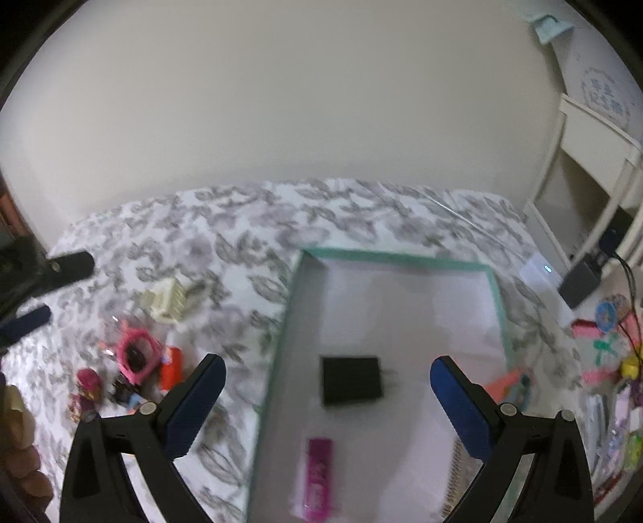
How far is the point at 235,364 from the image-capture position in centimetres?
22.9

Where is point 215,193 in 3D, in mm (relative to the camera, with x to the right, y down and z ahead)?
(-213, -172, 419)

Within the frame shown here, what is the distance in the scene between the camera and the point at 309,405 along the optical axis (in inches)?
7.96

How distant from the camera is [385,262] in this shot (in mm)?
277

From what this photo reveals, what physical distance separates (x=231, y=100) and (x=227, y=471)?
52.0 cm

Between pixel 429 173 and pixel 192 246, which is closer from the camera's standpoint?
pixel 192 246

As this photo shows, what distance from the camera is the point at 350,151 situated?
1.284ft

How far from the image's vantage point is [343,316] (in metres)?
0.256

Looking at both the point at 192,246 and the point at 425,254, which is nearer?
the point at 425,254

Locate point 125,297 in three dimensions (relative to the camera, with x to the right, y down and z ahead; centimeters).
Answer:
(-30.6, 2.1, 28.5)

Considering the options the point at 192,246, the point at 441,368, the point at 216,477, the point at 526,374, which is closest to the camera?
the point at 441,368

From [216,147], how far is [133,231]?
9.34 inches

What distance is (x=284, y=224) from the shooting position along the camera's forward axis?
348 millimetres

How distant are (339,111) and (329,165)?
105 mm

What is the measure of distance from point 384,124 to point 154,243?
44.3 centimetres

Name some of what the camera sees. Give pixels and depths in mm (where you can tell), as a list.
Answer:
- black adapter (579, 282)
- white shelf (599, 153)
- orange-and-blue case (510, 386): 139 mm
- gold lighter (454, 479)
- magenta lighter (318, 479): 152 mm
- green-rimmed tray (396, 258): 272 mm

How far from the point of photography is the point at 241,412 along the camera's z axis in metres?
0.200

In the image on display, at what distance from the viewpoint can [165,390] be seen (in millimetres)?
192
